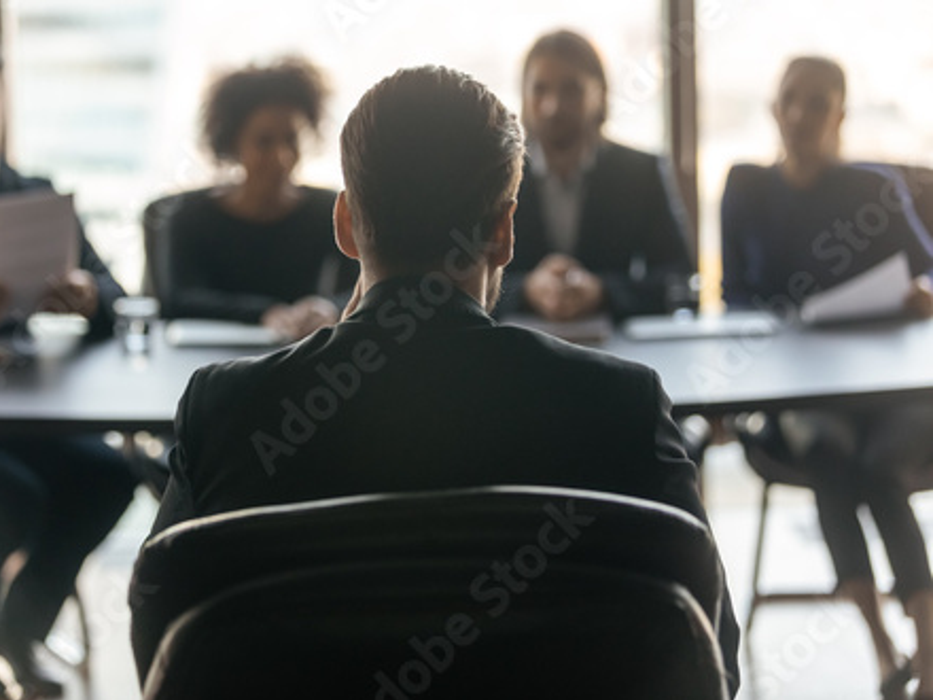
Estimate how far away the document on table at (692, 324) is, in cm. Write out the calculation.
Edge pixels: (622, 328), (780, 323)
Actual span: about 33.2 cm
Span in the image = sqrt((780 - 622)^2 + (328 - 323)^2) = 158 px
Focal length: about 2970 px
Distance from the camera = focal length * actual span / span in the image = 2970 * 33.2 / 158 = 624.1 cm
